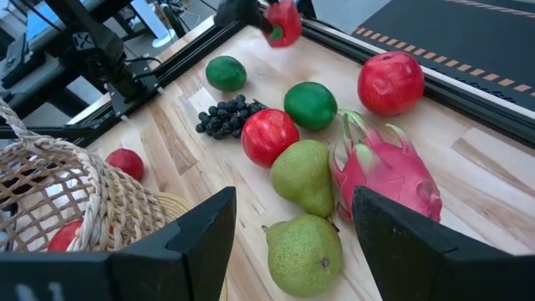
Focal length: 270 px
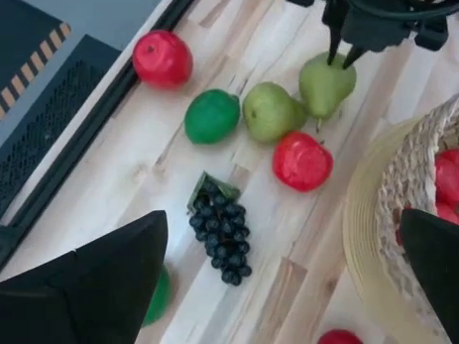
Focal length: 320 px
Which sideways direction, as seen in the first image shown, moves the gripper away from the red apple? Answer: Left
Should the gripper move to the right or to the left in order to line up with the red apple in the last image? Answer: Right
